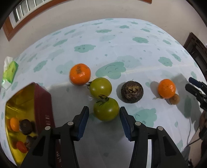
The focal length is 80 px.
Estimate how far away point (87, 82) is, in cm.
15.4
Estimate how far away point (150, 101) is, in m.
0.131
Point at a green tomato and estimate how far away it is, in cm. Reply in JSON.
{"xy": [106, 111], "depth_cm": 10.0}
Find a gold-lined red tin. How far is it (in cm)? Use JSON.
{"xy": [41, 98], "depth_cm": 10.7}
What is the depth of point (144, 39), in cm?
23.9
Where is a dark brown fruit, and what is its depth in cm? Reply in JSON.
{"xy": [132, 92], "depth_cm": 11.8}
